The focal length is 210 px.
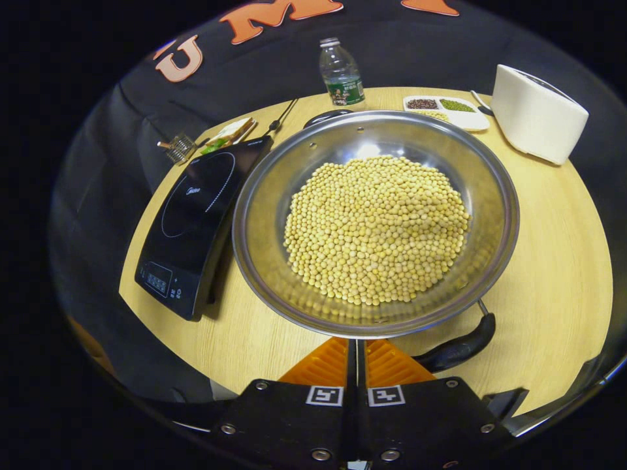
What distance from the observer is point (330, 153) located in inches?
9.15

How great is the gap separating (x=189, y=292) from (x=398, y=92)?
2.011 ft

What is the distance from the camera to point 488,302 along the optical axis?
134 millimetres

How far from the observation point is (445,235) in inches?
6.33

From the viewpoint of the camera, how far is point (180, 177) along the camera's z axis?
390 millimetres

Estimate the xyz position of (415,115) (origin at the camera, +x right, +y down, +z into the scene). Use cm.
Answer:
(10.1, -14.9, 17.0)

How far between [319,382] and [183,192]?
1.337ft

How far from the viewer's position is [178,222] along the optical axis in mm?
299

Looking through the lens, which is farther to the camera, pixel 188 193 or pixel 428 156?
pixel 188 193

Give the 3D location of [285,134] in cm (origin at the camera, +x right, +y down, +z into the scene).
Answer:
(-6.8, -24.0, 39.5)

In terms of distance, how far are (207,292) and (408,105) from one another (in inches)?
19.21

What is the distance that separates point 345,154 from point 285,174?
0.076 metres

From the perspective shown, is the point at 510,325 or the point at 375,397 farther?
the point at 510,325

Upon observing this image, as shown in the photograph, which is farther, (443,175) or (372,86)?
(372,86)

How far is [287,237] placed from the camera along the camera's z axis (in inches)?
8.64

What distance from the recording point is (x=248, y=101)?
584mm

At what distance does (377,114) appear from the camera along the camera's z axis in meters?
0.190

